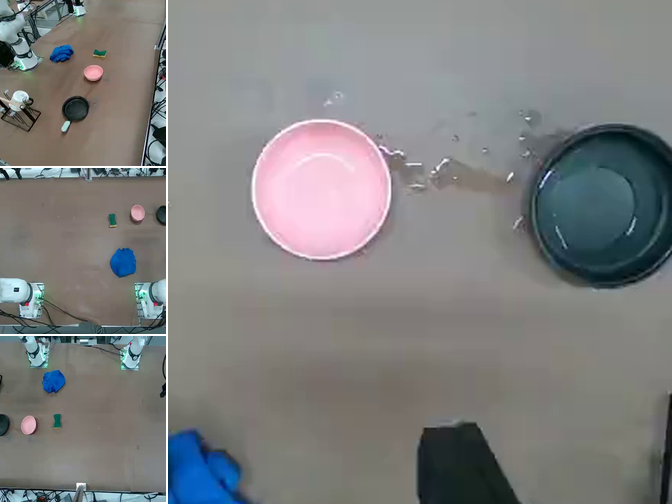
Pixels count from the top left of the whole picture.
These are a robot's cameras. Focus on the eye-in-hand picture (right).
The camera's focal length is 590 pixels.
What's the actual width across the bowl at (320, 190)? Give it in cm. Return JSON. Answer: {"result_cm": 13.9}
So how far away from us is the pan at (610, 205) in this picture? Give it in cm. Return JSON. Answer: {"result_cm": 61.6}
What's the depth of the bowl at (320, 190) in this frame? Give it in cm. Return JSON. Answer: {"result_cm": 61.0}
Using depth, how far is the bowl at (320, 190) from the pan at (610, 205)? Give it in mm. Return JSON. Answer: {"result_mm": 304}
